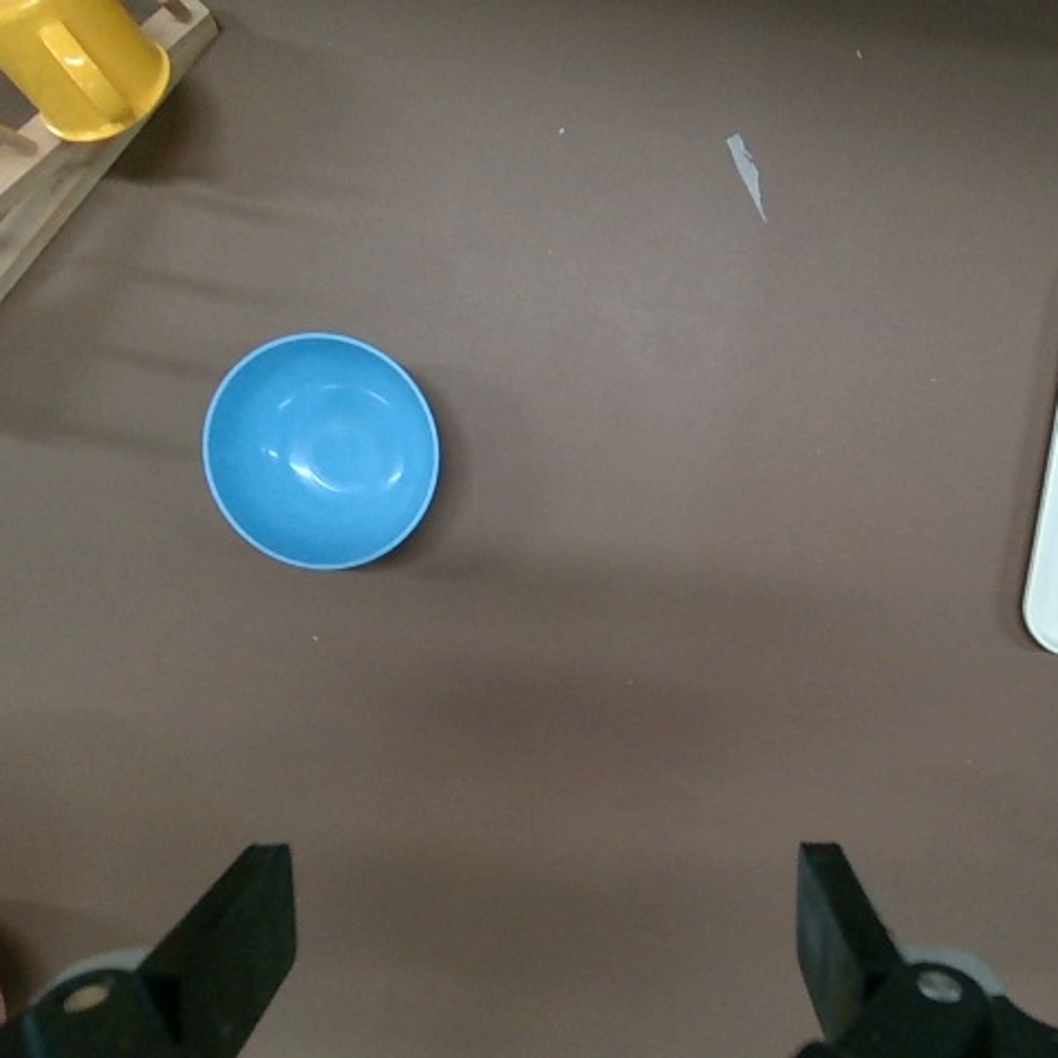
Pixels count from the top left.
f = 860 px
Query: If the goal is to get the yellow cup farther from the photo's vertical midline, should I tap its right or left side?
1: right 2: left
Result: 1
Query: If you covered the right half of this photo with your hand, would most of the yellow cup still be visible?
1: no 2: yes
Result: 2
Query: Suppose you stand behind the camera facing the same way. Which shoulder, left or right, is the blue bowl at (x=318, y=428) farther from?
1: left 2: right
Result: 2
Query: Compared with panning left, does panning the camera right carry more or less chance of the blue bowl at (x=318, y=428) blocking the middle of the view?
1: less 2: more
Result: 1
